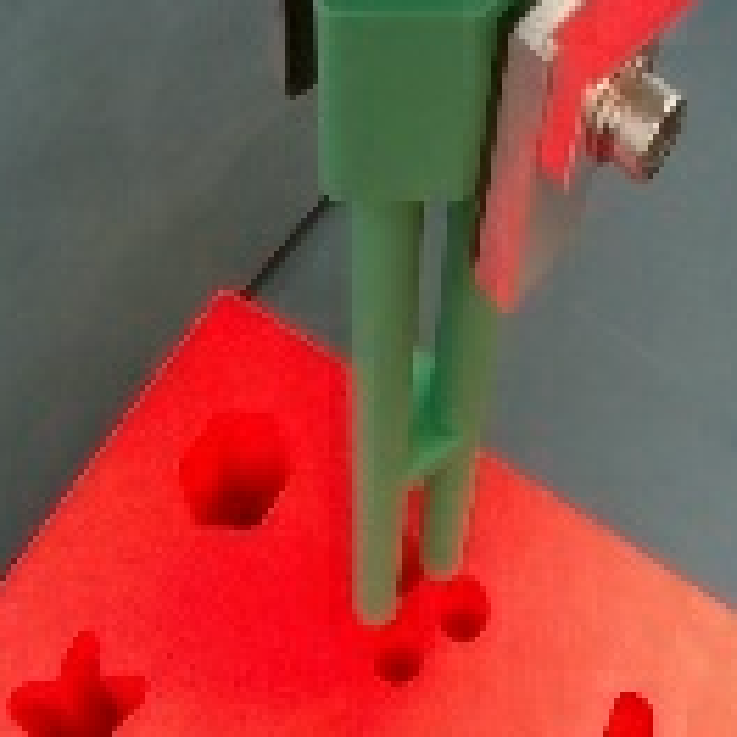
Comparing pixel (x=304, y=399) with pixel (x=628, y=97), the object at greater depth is pixel (x=304, y=399).
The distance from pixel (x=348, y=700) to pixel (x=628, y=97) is sixteen centimetres.
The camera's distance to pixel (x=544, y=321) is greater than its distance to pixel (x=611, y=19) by twenty-five centimetres.
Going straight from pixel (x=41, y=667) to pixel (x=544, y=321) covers twenty-one centimetres.
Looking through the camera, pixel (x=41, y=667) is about twenty-five centimetres away.
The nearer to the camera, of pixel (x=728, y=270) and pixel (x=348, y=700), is pixel (x=348, y=700).
